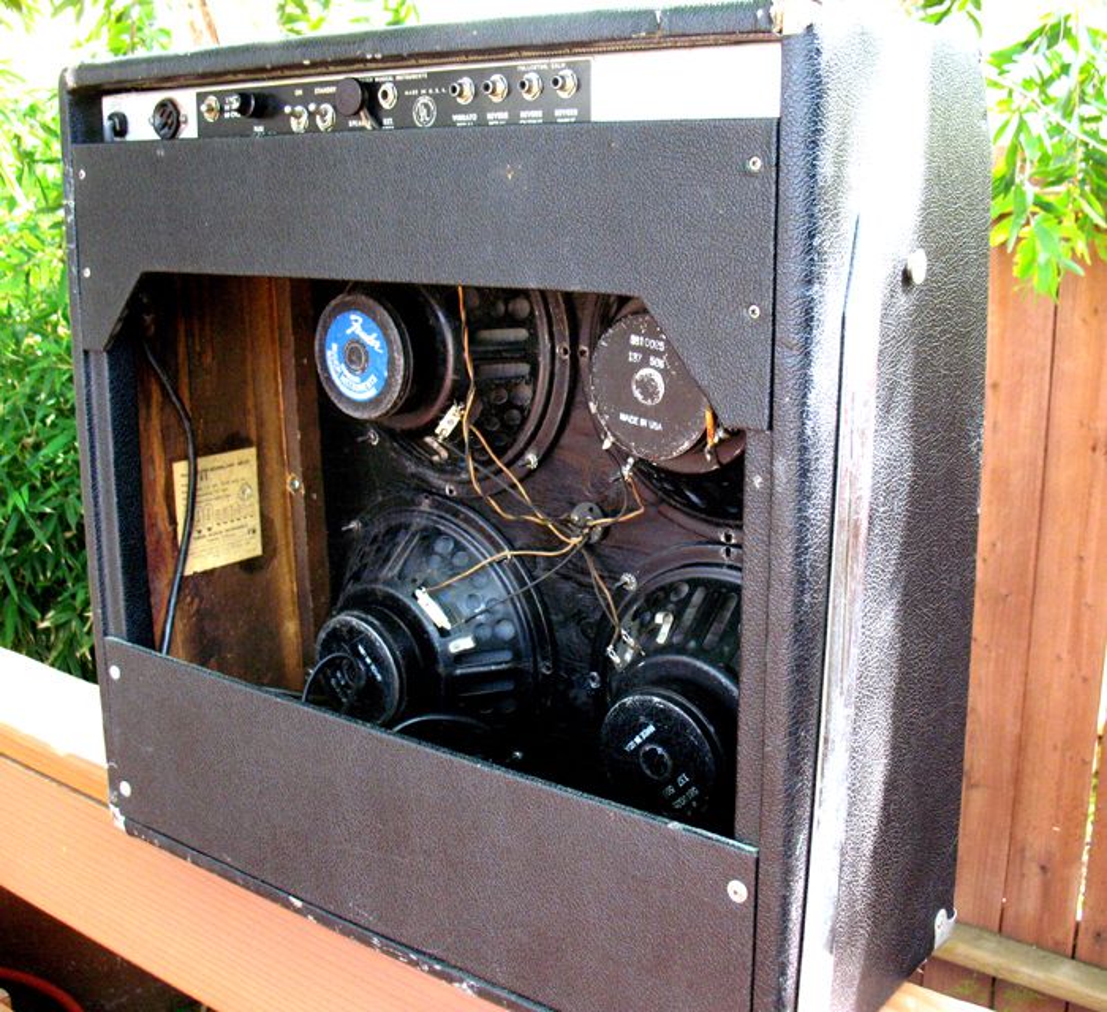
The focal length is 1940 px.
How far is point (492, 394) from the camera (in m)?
1.589
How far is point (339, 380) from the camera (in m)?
1.573
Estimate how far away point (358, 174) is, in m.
1.398
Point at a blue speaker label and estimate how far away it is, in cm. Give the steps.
Position in the image: (356, 356)
Endpoints: (348, 310), (364, 400)
Size in pixels = sqrt((364 - 348)**2 + (400 - 310)**2) = 91 px
Real size ~ 7.3 cm
Depth = focal length * real size / size in pixels = 1940 * 7.3 / 91 = 155.6 cm
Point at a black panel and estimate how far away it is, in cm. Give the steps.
Position in the image: (462, 225)
Endpoints: (78, 196), (770, 244)
Size in pixels = sqrt((770 - 78)**2 + (244 - 196)**2) = 694 px
Real size ~ 48.0 cm
Depth = focal length * real size / size in pixels = 1940 * 48.0 / 694 = 134.2 cm
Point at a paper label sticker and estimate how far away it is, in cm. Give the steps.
Position in the image: (220, 509)
Endpoints: (215, 568), (225, 454)
Size in pixels = sqrt((225 - 215)**2 + (568 - 454)**2) = 114 px
Real size ~ 10.4 cm
Depth = focal length * real size / size in pixels = 1940 * 10.4 / 114 = 177.0 cm
